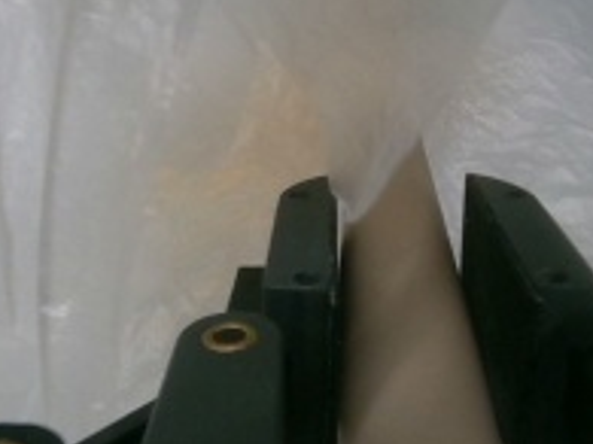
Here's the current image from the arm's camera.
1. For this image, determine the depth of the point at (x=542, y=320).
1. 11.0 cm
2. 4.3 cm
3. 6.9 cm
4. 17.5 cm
3. 6.9 cm
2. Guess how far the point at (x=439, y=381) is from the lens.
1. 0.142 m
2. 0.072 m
2. 0.072 m
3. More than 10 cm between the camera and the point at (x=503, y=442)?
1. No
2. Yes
1. No
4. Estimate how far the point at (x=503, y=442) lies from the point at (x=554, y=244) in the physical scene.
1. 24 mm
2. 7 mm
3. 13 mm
1. 24 mm
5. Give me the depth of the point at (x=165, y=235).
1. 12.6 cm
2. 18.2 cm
2. 18.2 cm
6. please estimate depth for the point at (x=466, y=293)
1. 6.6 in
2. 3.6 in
2. 3.6 in
